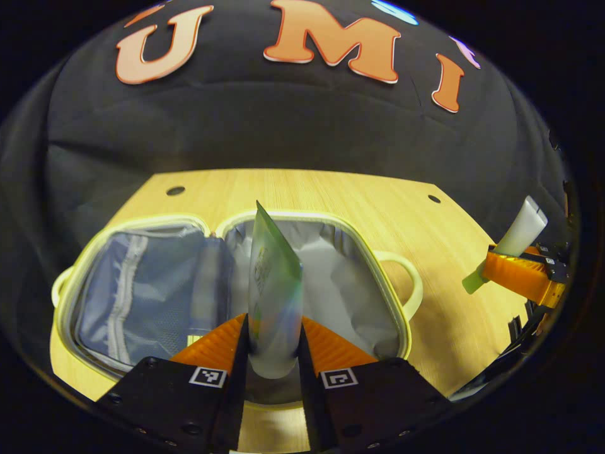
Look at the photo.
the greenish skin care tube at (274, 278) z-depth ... 0.090 meters
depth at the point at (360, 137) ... 0.592 meters
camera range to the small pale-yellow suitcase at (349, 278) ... 0.312 meters
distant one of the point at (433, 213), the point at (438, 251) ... the point at (433, 213)
